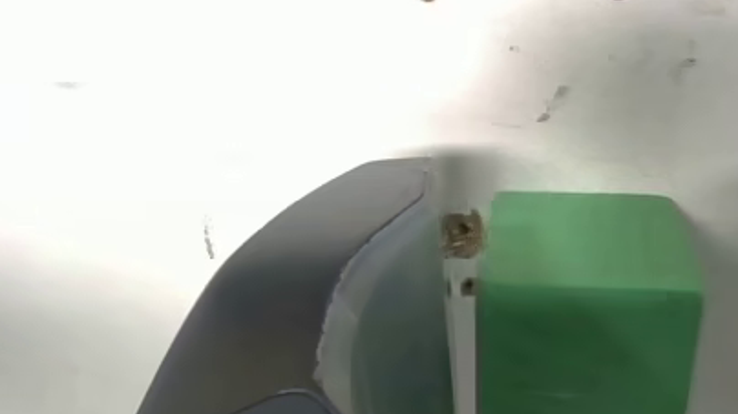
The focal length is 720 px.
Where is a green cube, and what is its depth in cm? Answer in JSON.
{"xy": [583, 321], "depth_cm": 12.6}
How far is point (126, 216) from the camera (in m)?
0.178
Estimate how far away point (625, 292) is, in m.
0.124
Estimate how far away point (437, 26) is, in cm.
14.7
